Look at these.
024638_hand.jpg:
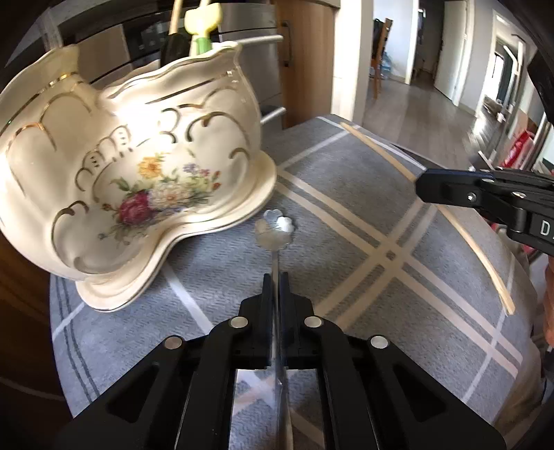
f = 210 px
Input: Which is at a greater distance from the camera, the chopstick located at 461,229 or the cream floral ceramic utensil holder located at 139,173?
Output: The chopstick
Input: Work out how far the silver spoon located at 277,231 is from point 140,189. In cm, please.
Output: 9.1 centimetres
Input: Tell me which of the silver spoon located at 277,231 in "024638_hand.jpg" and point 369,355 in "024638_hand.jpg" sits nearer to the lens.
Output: Point 369,355 in "024638_hand.jpg"
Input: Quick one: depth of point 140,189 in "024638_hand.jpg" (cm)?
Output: 8.2 centimetres
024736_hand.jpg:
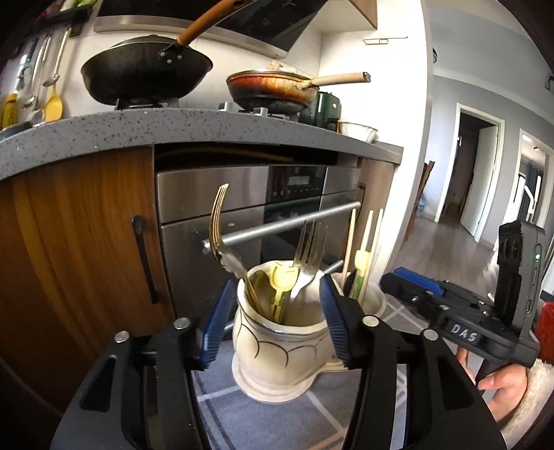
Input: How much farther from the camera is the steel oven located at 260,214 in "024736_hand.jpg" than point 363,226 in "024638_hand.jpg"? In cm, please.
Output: 25.7 centimetres
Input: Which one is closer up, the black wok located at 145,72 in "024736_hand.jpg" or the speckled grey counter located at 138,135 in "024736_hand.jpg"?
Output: The speckled grey counter
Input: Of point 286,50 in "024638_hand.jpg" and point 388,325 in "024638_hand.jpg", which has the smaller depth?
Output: Point 388,325 in "024638_hand.jpg"
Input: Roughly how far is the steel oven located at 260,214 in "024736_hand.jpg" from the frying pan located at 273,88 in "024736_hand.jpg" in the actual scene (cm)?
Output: 39.6 centimetres
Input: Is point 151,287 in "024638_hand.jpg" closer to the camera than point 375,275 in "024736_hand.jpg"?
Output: Yes
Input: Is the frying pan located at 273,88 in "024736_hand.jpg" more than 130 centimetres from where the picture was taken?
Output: No
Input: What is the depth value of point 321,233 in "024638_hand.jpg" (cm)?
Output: 14.8 centimetres
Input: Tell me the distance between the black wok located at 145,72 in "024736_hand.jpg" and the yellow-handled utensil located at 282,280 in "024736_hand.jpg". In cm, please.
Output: 44.4 centimetres
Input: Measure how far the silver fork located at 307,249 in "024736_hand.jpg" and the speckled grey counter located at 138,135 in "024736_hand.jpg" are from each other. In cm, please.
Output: 21.6 centimetres
